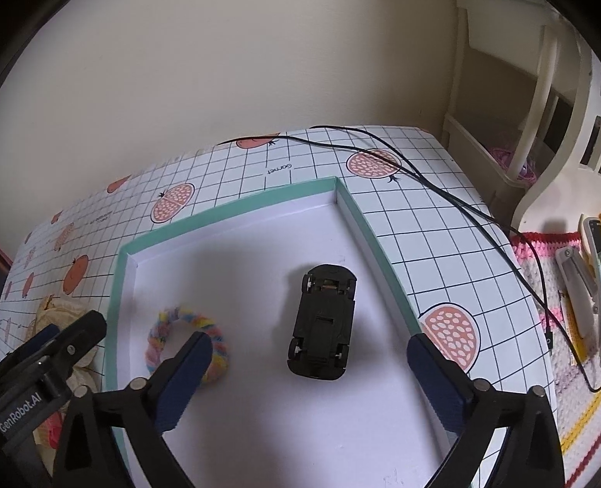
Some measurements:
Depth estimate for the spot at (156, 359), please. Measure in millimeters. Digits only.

144

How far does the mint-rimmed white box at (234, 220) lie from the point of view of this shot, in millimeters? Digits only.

217

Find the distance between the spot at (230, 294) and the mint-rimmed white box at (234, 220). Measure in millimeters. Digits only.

72

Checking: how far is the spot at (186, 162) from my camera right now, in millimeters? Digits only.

331

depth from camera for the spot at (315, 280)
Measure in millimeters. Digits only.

153

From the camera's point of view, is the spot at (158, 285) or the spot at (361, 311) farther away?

spot at (158, 285)

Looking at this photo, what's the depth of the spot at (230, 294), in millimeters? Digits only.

181

